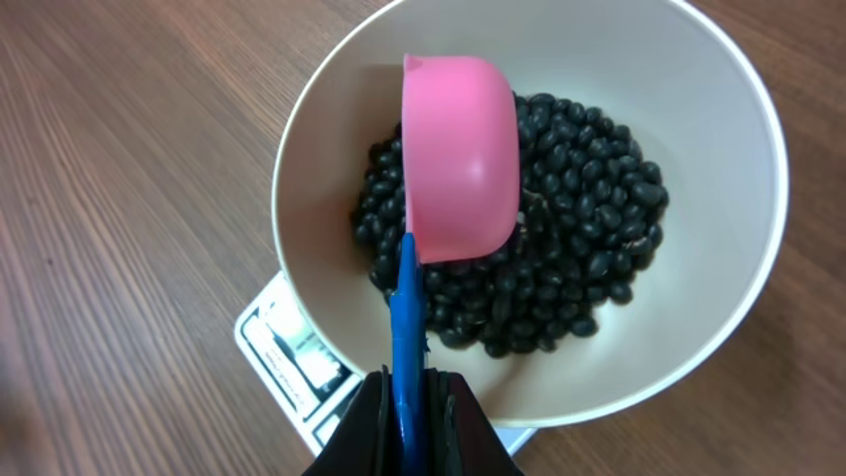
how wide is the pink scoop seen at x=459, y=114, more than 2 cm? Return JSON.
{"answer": true}

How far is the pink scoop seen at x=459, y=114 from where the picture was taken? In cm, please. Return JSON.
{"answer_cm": 12.7}

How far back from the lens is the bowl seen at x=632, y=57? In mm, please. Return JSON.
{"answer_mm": 165}

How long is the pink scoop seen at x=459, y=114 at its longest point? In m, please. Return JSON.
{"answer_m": 0.066}

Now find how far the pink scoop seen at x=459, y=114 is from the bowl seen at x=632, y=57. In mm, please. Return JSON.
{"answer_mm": 87}

